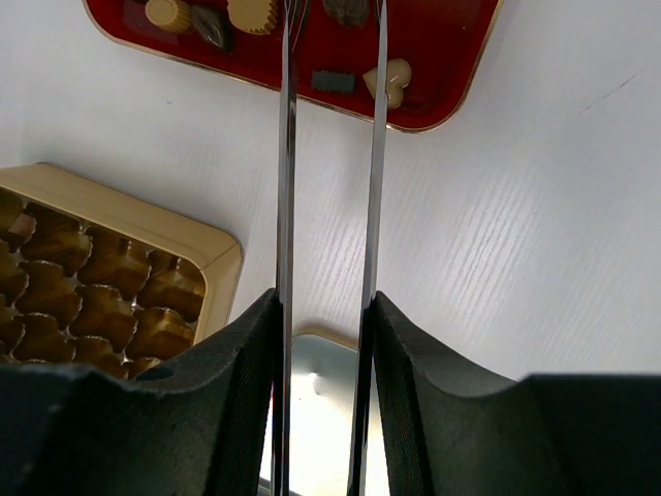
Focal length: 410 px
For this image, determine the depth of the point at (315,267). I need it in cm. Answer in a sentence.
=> The range from the camera to the point at (315,267) is 29.0 cm.
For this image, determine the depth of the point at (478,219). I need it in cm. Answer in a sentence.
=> The range from the camera to the point at (478,219) is 26.1 cm.
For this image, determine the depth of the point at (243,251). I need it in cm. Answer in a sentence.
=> The range from the camera to the point at (243,251) is 29.5 cm.
